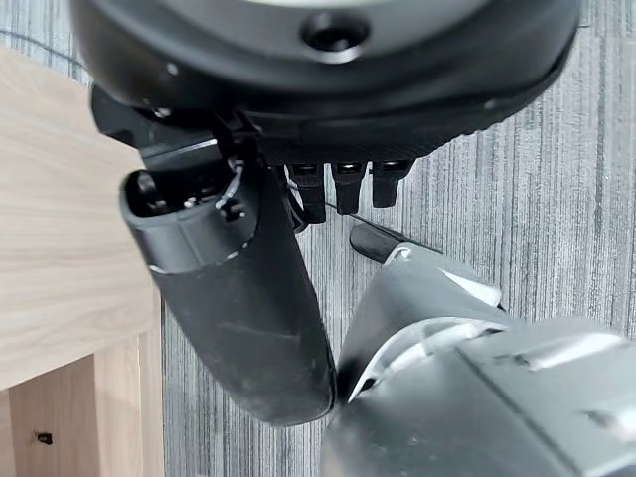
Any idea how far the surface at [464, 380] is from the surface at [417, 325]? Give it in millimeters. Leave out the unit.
26
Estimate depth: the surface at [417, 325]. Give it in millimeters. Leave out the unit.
119
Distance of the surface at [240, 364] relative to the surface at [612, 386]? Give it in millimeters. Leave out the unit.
98
